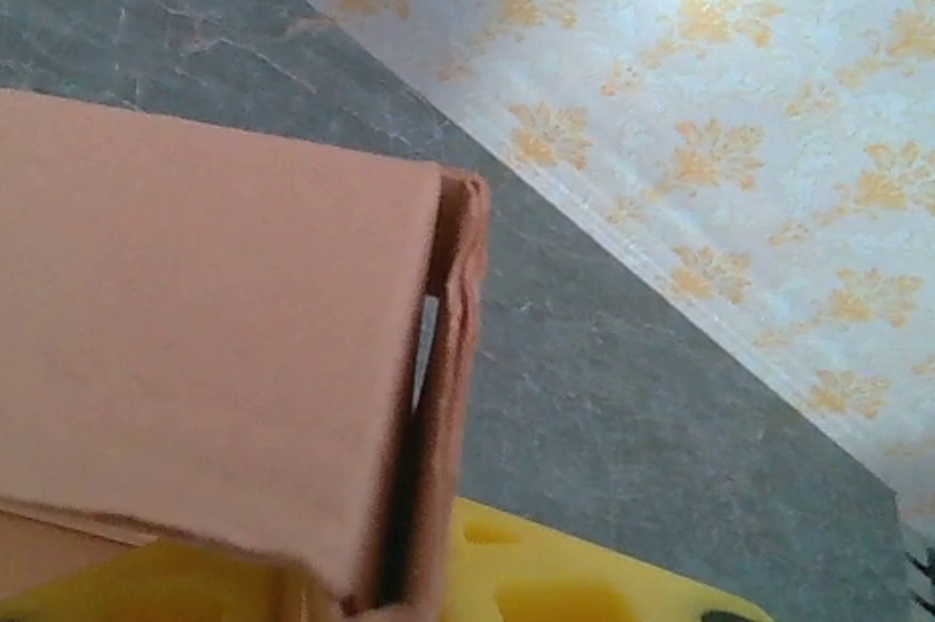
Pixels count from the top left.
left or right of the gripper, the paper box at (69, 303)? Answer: Left
